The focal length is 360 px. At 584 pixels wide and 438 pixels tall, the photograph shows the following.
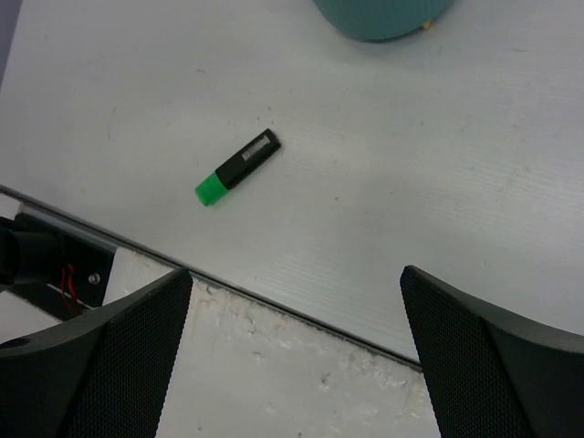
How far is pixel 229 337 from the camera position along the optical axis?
1.202 feet

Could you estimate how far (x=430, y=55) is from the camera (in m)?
0.32

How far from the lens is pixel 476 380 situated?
88mm

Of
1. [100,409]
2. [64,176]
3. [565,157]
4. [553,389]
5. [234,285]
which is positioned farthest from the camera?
[64,176]

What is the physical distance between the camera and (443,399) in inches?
4.25

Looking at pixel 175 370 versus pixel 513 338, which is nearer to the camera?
pixel 513 338

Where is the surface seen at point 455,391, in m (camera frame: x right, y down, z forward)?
(0.044, 0.047, 0.100)

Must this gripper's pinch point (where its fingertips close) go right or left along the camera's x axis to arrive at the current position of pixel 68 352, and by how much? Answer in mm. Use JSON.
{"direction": "left", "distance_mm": 45}

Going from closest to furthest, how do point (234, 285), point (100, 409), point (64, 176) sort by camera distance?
point (100, 409) < point (234, 285) < point (64, 176)

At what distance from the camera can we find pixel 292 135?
0.36 meters

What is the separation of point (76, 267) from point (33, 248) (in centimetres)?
5.1

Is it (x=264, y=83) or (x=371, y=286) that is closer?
(x=371, y=286)

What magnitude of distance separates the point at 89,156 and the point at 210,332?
11.44 inches

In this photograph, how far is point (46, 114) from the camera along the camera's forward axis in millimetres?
511

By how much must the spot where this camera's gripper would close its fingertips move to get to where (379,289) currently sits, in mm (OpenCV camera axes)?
(73, 40, 170)

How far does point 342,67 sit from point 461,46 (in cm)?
10.6

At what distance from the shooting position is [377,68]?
1.097 feet

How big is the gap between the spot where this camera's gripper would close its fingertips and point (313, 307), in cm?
20.2

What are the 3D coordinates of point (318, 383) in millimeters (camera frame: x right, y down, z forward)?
(18, 146, 328)

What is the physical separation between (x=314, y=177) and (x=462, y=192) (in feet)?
0.44

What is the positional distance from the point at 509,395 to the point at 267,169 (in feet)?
1.05

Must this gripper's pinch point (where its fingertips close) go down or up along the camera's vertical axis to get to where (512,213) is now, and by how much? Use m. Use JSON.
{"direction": "up", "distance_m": 0.027}

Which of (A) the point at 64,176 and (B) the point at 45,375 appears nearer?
(B) the point at 45,375

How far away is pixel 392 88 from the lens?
328mm

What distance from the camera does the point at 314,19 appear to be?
1.188 ft

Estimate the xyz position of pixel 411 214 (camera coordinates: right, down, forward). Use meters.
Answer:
(0.099, -0.009, 0.314)

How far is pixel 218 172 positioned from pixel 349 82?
0.16 meters
